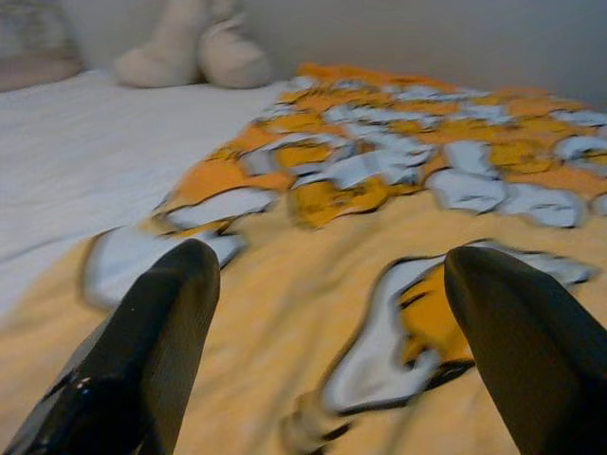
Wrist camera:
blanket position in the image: (x=313, y=285)
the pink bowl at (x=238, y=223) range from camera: No pink bowl visible
